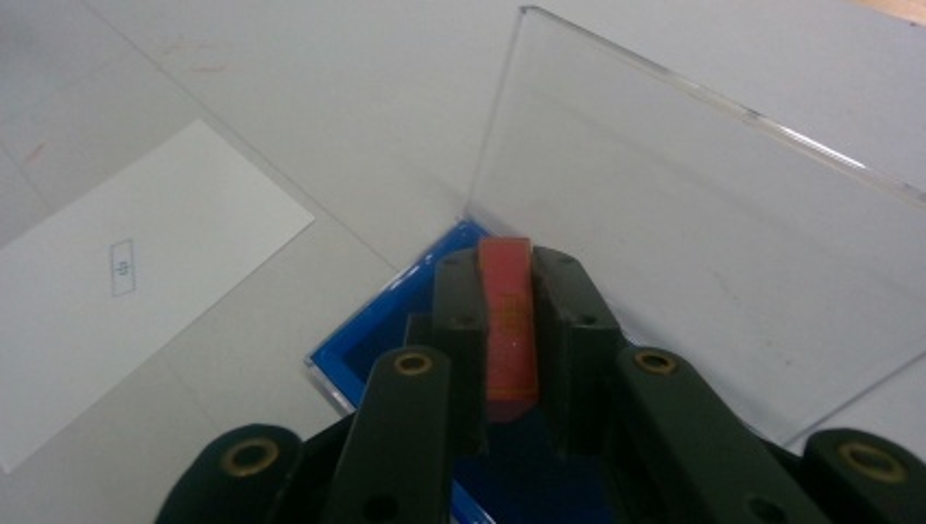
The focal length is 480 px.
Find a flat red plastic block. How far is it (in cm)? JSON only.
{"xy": [509, 328], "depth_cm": 9.4}
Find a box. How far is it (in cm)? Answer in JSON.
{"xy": [699, 208], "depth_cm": 21.0}
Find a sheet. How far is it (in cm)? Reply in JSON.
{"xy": [121, 284], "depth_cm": 21.1}
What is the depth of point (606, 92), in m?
0.251
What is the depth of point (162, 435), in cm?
17.7
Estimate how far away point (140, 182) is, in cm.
24.1
